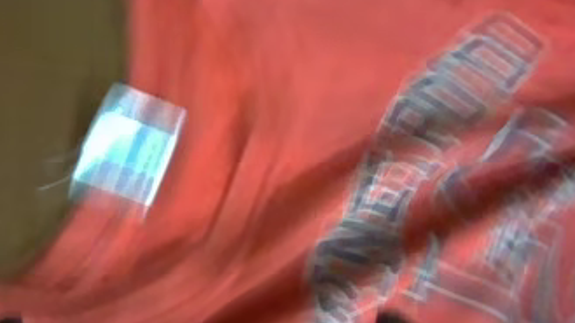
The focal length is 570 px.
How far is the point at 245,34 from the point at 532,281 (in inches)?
7.58

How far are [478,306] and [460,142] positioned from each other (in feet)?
0.266

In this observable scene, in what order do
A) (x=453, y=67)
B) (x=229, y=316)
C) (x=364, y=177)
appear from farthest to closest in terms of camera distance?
(x=453, y=67), (x=364, y=177), (x=229, y=316)

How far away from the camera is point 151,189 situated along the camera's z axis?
0.775 feet

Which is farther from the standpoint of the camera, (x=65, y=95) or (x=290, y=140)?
(x=290, y=140)

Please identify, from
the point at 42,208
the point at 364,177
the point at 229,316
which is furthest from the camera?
the point at 364,177

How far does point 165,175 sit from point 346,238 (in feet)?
0.295

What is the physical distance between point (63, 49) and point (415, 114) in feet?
0.561

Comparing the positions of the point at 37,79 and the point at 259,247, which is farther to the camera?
the point at 259,247

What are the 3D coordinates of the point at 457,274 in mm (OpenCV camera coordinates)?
(81, 55, 293)

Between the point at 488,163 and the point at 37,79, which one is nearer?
the point at 37,79

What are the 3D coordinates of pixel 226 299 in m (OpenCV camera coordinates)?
(-0.027, 0.059, 0.245)

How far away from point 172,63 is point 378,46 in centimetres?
10.5

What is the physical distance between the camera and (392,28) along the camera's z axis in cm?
29.3

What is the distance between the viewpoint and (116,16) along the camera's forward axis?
239 millimetres

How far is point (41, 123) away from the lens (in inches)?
8.75

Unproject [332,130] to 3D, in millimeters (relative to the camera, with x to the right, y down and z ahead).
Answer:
(20, -15, 273)

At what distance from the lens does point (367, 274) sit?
0.273 meters

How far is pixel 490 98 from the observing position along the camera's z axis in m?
0.313

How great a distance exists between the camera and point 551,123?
0.327m

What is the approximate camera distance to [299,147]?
0.265m

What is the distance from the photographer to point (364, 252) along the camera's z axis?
274 millimetres

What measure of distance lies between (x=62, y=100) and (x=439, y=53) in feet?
0.622
